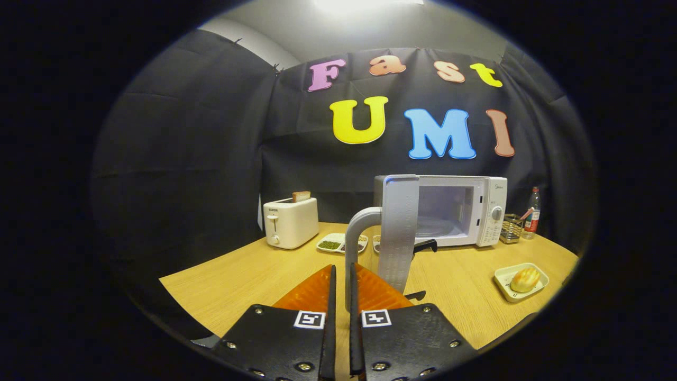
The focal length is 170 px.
Relative to the camera, the wooden table at pixel (254, 275) sits at a depth of 12.9 inches.
The photo places the microwave at pixel (460, 210) at a depth of 19.1 inches.
In this photo, of the point at (382, 79) and the point at (293, 199), the one closer to the camera is the point at (293, 199).
Between the point at (280, 305) and the point at (431, 298), the one that lies farther from the camera is the point at (431, 298).
